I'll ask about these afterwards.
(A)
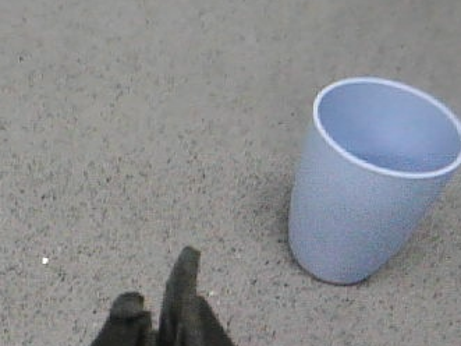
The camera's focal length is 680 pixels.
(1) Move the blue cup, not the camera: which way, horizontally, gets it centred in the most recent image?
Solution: Left.
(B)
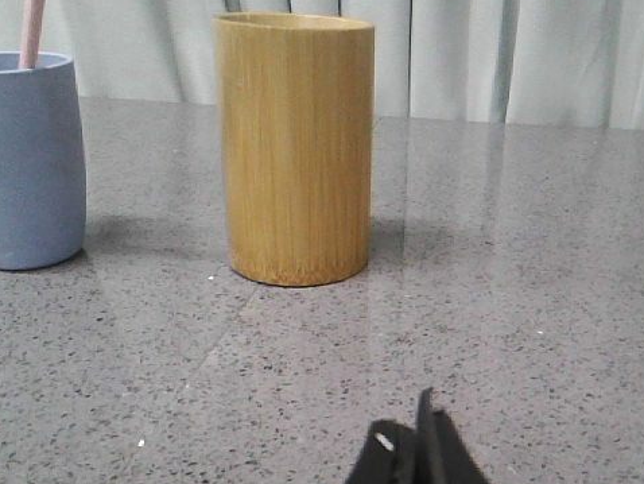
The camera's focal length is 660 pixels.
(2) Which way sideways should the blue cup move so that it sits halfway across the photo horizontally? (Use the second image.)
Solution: Right.
